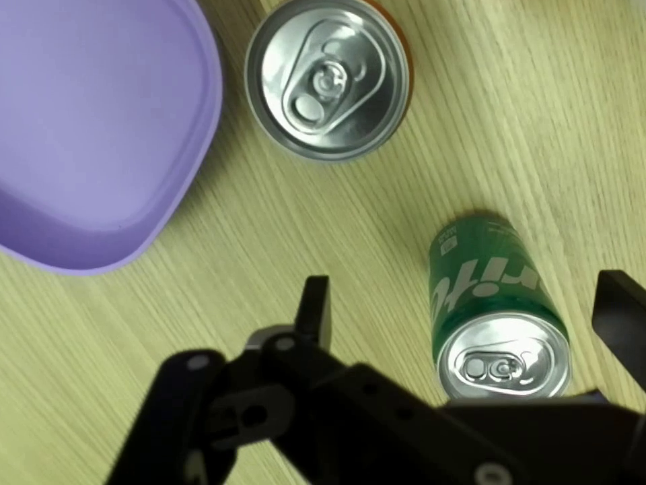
<question>I want to know how far the purple tray at x=90, y=114 is from the point at x=56, y=286.</question>
<answer>My estimate is 4.7 in.</answer>
<question>Who's farther from the camera here, the Sprite can at x=498, y=303 or the point at x=56, y=286?</question>
<answer>I think the point at x=56, y=286.</answer>
<question>The Sprite can at x=498, y=303 from the point at x=620, y=201, distance?</question>
<answer>roughly 4.8 in</answer>
<question>In this photo, does the purple tray at x=90, y=114 lie less than 5.6 in from the point the shot was taken from?</question>
<answer>no</answer>
